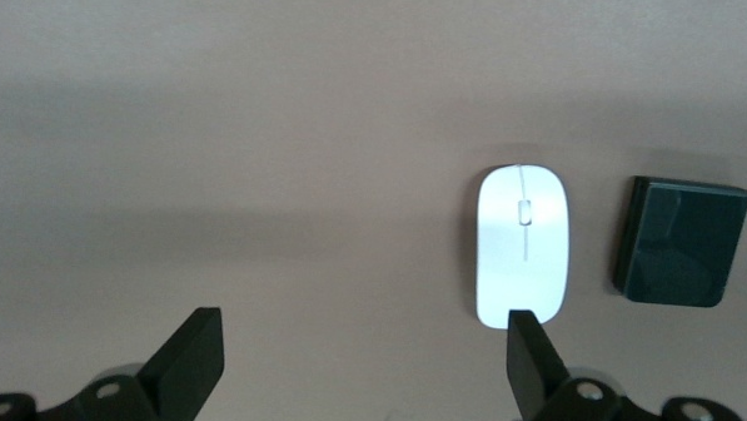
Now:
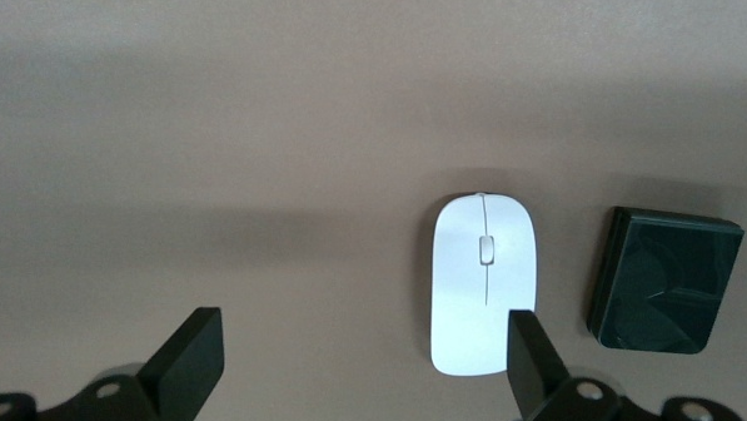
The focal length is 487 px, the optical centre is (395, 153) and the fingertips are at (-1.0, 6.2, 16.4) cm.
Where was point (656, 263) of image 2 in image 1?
[673, 225]
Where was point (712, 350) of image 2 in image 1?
[728, 303]
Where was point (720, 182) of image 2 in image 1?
[728, 153]
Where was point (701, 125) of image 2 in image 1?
[709, 103]
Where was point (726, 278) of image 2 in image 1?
[736, 236]
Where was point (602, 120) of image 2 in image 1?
[621, 100]
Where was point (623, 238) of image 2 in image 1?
[643, 203]
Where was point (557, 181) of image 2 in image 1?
[584, 153]
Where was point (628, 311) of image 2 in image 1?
[650, 267]
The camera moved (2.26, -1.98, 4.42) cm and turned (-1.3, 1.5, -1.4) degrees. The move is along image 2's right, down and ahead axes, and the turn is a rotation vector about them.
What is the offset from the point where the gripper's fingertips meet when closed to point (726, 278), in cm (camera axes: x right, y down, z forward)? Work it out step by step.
Match in image 1: (736, 236)
Lens distortion: small
Corrected for the turn = (736, 236) rotated by (1.3, -1.5, 1.4) degrees = (714, 231)
Parallax in y = 231 - 278 = -47 px
Pixels from centre = 231 - 153 = 78 px
Depth = (focal length · move down - pixels from centre · move ahead) / parallax = (487 · (-1.98) - 78 · 4.42) / (-47) = (-964.26 - 344.76) / (-47) = -1309.02 / (-47) = 27.9 cm
Right of the camera ≈ 19.2 cm
Down from the camera ≈ 7.3 cm
Offset = (right, down, depth) - fingertips = (19.2, 7.3, 27.9) - (-1.0, 6.2, 16.4) = (20.2, 1.1, 11.5) cm
If I closed now, would that point be between the fingertips? no
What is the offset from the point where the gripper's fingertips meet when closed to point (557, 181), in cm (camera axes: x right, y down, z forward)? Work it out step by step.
Match in image 1: (584, 153)
Lens distortion: small
Corrected for the turn = (584, 153) rotated by (1.3, -1.5, 1.4) degrees = (570, 146)
Parallax in y = 146 - 181 = -35 px
Pixels from centre = 146 - 153 = -7 px
Depth = (focal length · move down - pixels from centre · move ahead) / parallax = (487 · (-1.98) - (-7) · 4.42) / (-35) = (-964.26 - (-30.94)) / (-35) = -933.32 / (-35) = 26.7 cm
Right of the camera = (x - centre x) · depth / focal length = (557 - 395) · 26.7 / 487 = 8.9 cm
Down from the camera = (y - centre y) · depth / focal length = (181 - 153) · 26.7 / 487 = 1.5 cm
Offset = (right, down, depth) - fingertips = (8.9, 1.5, 26.7) - (-1.0, 6.2, 16.4) = (9.9, -4.7, 10.3) cm
If I closed now, would that point be between the fingertips? no
